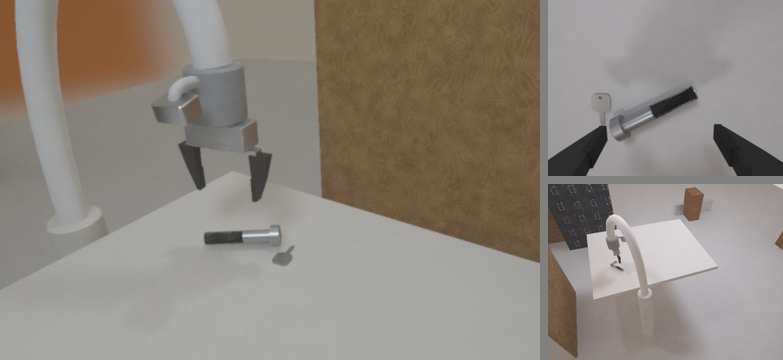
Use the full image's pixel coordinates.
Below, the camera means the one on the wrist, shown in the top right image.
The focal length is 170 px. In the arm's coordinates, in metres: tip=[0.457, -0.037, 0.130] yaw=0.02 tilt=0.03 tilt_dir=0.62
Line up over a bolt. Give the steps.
Bolt: at (649, 114)
Spot straight below the gripper: (657, 98)
Error right in the image ≈ -0.012 m
Error up in the image ≈ -0.013 m
Image right, in the arm's axes = (cos(yaw), sin(yaw)) = (cos(0.02), sin(0.02)) = (1.000, 0.020)
Image up, in the arm's axes = (-sin(yaw), cos(yaw)) = (-0.020, 1.000)
Move = error right × image right + error up × image up = -0.012 × (1.000, 0.020) + (-0.013) × (-0.020, 1.000) = (-0.012, -0.013) m
Goal = tip + move = (0.457, -0.037) + (-0.012, -0.013) = (0.445, -0.050) m
Length of the move = √((-0.012)² + (-0.013)²) = 0.018 m
Lined up already (within 0.02 m)? 0.018 < 0.02, so yes
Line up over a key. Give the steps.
Key: at (601, 105)
Spot straight below the gripper: (657, 98)
Error right in the image ≈ -0.075 m
Error up in the image ≈ -0.006 m
Image right, in the arm's axes = (cos(yaw), sin(yaw)) = (cos(0.02), sin(0.02)) = (1.000, 0.020)
Image up, in the arm's axes = (-sin(yaw), cos(yaw)) = (-0.020, 1.000)
Move = error right × image right + error up × image up = -0.075 × (1.000, 0.020) + (-0.006) × (-0.020, 1.000) = (-0.075, -0.007) m
Goal = tip + move = (0.457, -0.037) + (-0.075, -0.007) = (0.382, -0.044) m
Length of the move = √((-0.075)² + (-0.007)²) = 0.075 m
Lined up already (within 0.02 m)? 0.075 ≥ 0.02, so no
